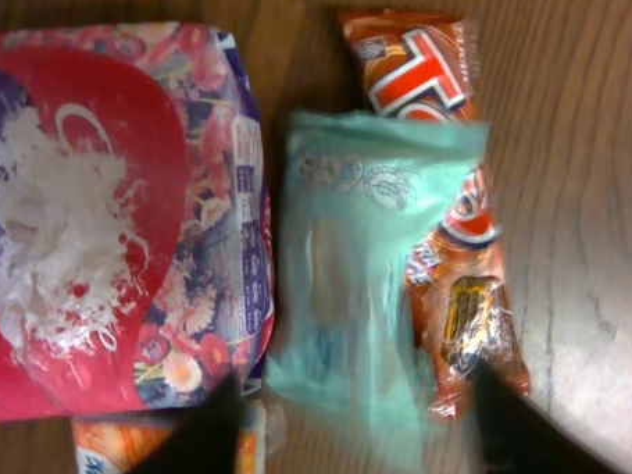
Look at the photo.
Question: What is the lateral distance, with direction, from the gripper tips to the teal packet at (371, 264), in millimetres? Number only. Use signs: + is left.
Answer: -9

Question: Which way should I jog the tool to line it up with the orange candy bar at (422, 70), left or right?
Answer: right

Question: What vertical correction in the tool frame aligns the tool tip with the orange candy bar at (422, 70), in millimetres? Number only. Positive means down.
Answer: -57

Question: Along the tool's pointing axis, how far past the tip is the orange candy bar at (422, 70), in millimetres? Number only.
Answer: 113

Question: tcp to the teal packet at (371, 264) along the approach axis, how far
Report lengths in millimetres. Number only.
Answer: 75

